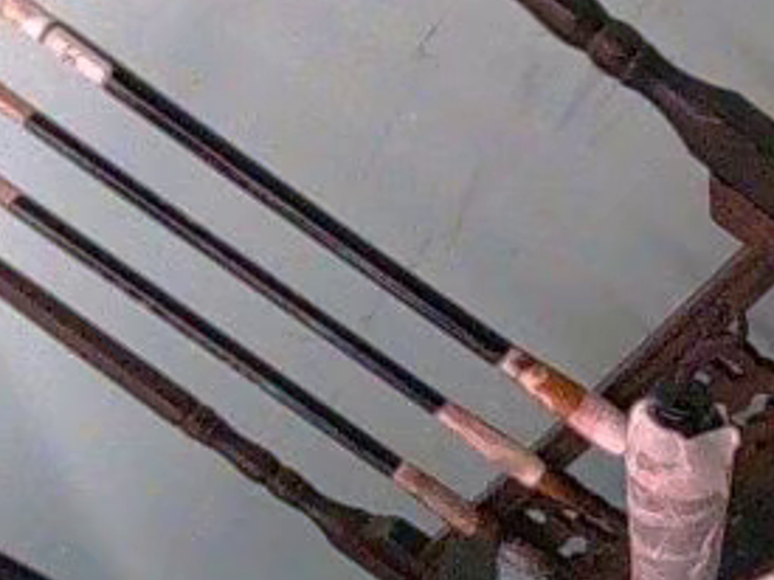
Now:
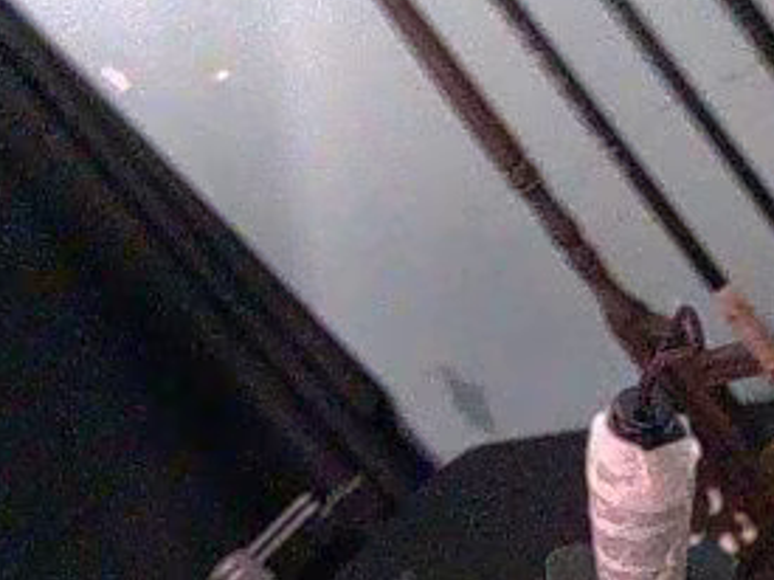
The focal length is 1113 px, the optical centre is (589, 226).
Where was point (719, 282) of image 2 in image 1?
[394, 463]
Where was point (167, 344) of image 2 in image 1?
out of view
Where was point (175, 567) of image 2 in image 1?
out of view
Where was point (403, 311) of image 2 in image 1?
out of view
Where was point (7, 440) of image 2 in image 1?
out of view
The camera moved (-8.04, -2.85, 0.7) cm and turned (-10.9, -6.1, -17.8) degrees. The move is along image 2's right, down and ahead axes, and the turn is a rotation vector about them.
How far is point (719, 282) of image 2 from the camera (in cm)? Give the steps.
Match in image 1: (394, 463)
Lens distortion: small
Corrected for the turn = (394, 463) rotated by (10.9, 6.1, 17.8) degrees = (486, 199)
Shift in x = 486 - 719 = -233 px
Pixels from centre = 486 - 589 = -103 px
Depth = (focal length × move right - pixels from centre × move ahead) / shift = (1113 × (-8.04) - (-103) × 0.7) / (-233) = (-8948.52 - (-72.1)) / (-233) = -8876.42 / (-233) = 38.1 cm
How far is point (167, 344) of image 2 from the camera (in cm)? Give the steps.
Match in image 1: out of view, so can't triangulate
Estimated depth ≈ 101.9 cm
